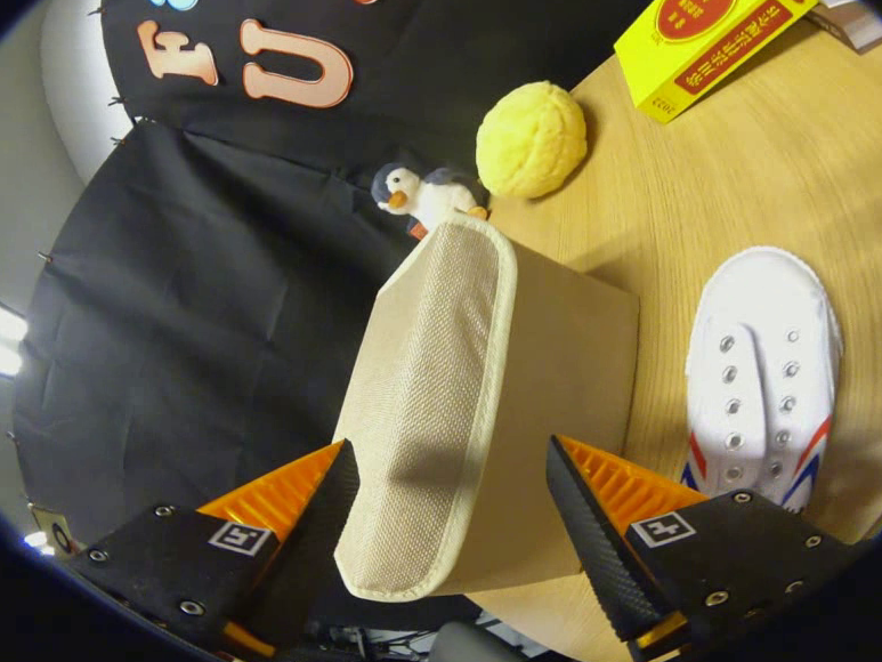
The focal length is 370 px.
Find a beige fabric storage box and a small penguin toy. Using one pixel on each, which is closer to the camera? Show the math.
Beige fabric storage box: pixel (494, 364), depth ≈ 18.6 cm
Small penguin toy: pixel (428, 199), depth ≈ 62.9 cm
Depths: 18.6 < 62.9
Answer: beige fabric storage box
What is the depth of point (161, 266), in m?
0.85
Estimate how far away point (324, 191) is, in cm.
103.5
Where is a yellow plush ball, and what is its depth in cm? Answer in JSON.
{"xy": [534, 130], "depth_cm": 37.3}
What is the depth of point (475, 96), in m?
0.66
